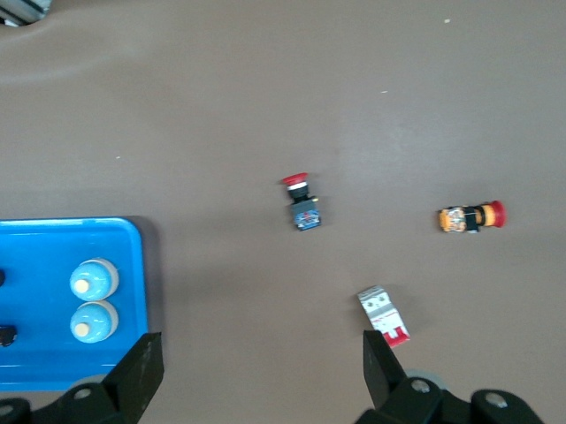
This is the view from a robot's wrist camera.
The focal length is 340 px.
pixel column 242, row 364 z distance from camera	53 centimetres.
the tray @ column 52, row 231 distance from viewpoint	53 centimetres.
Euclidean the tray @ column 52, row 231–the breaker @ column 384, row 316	51 centimetres.
